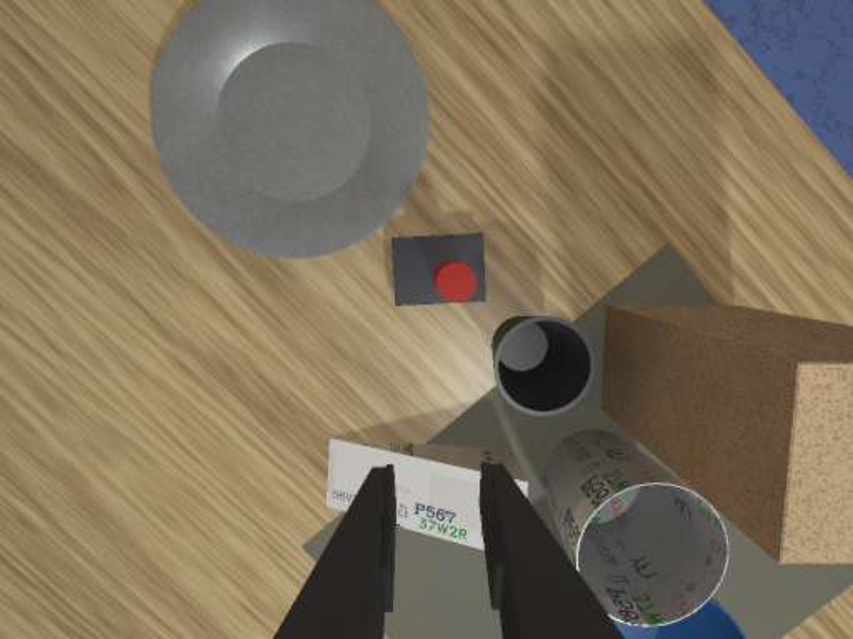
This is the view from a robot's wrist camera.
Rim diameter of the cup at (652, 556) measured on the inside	4 inches
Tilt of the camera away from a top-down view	7°
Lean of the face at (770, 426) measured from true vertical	0°
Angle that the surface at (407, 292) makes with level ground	0°
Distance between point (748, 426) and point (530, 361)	8 inches
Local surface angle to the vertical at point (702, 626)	34°
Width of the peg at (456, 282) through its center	1 inch
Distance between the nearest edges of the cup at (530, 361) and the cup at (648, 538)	2 inches
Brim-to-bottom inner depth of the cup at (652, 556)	4 inches
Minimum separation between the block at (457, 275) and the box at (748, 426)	4 inches
